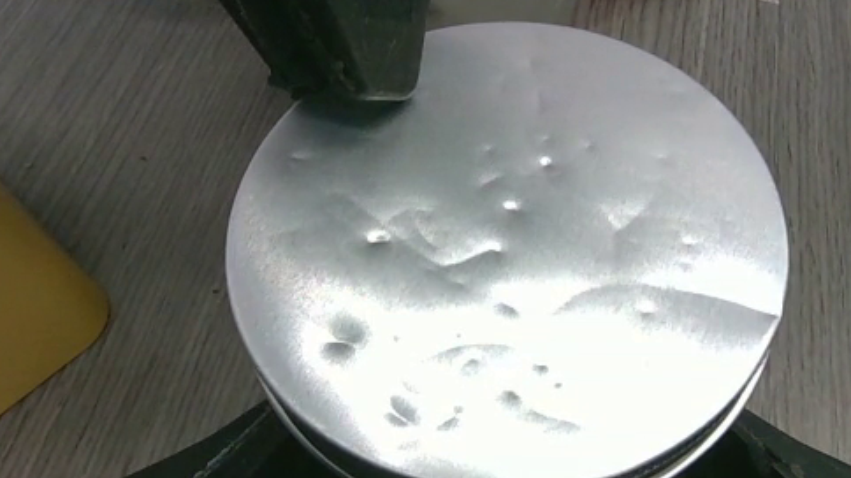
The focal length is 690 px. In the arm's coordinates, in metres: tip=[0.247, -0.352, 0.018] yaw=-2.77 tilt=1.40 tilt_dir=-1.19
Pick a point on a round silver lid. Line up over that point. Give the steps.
Round silver lid: at (509, 283)
Where the gripper would land: (508, 402)
Gap right in the picture ≈ 0.003 m
Gap up in the picture ≈ -0.009 m, ignoring height (the point only appears above the landing spot because of the viewpoint)
Picture right, in the arm's axes = (cos(yaw), sin(yaw)) = (cos(-2.77), sin(-2.77)) = (-0.932, -0.363)
Picture up, in the arm's axes = (-sin(yaw), cos(yaw)) = (0.363, -0.932)
Move = gap right × picture right + gap up × picture up = 0.003 × (-0.932, -0.363) + (-0.009) × (0.363, -0.932) = (-0.006, 0.007) m
Goal = tip + move = (0.247, -0.352) + (-0.006, 0.007) = (0.241, -0.345) m
Distance to move = √((-0.006)² + 0.007²) = 0.009 m
Lined up before moving (within 0.02 m)? 0.009 < 0.02, so yes
